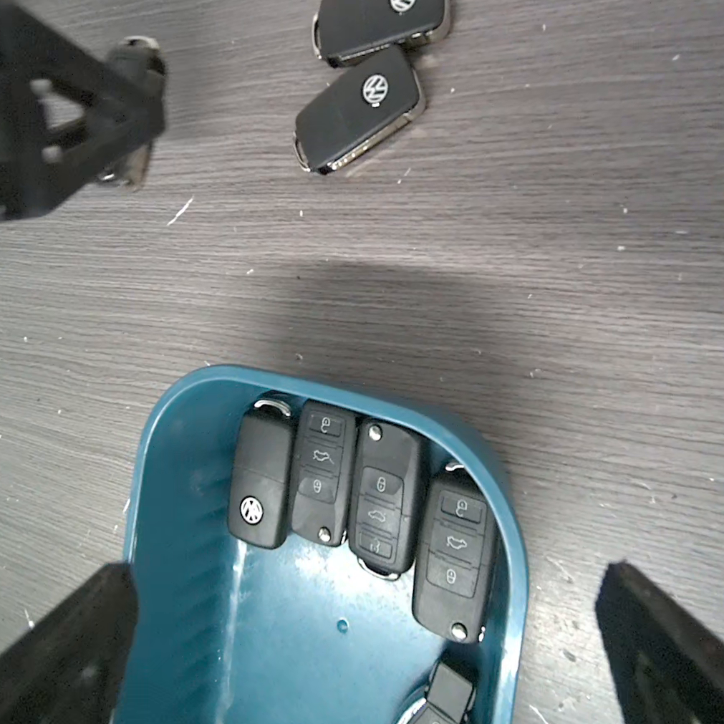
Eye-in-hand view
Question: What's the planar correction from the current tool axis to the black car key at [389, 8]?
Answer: Shift 0.1 inches to the right and 4.1 inches up.

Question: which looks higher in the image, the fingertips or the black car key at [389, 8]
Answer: In the image, the black car key at [389, 8] appears higher than the fingertips.

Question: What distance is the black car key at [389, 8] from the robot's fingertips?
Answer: I estimate 8.7 inches.

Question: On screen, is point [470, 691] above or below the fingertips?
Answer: Point [470, 691] appears below the fingertips in the 2D image.

